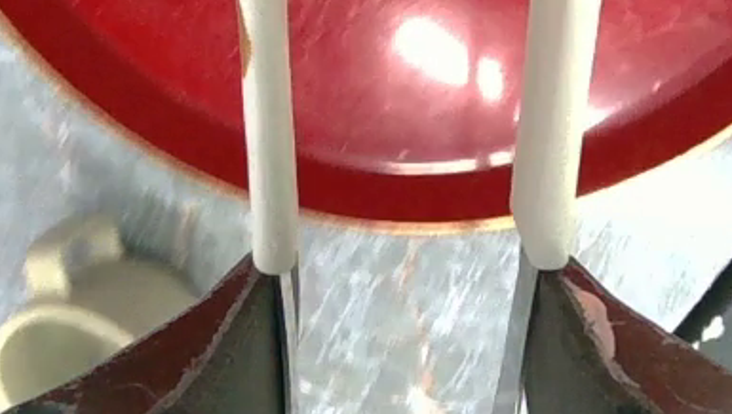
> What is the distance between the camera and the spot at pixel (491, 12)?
25 centimetres.
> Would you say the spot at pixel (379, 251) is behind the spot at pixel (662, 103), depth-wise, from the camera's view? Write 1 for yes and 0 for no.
1
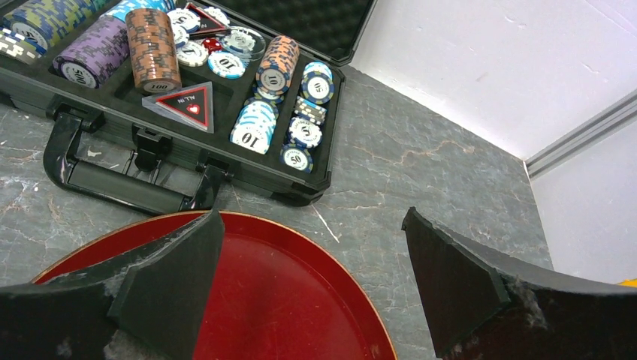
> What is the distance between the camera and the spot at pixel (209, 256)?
13 centimetres.
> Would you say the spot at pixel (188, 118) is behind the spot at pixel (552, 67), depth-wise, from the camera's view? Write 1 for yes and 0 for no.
0
